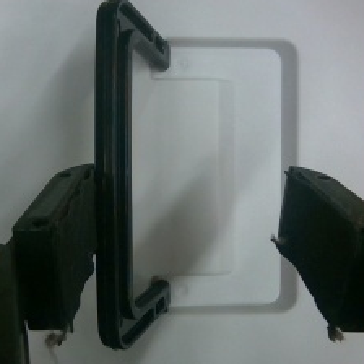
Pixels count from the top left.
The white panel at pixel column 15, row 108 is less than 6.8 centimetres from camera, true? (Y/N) N
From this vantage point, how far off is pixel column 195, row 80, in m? 0.149
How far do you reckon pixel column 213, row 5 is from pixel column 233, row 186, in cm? 7.7
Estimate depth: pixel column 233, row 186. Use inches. 6.0
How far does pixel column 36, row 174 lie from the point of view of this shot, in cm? 14.2
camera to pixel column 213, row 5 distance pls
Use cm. 14.9
